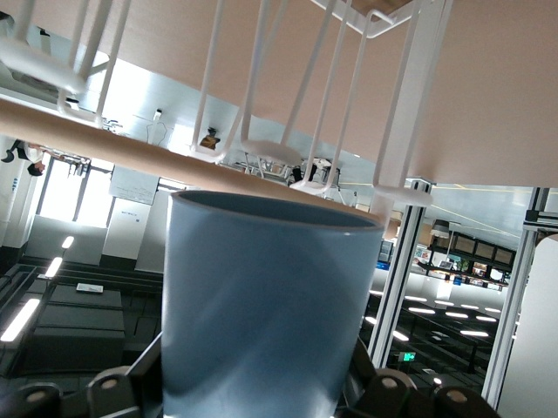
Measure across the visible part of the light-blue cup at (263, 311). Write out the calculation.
Actual span ≈ 6.7 cm
Edges: (162, 301), (361, 322)
Span in pixels = √((361 - 162)² + (322 - 301)²) = 200 px
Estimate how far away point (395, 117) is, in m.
0.223
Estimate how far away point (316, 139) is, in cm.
27.0
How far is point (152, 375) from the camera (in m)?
0.124
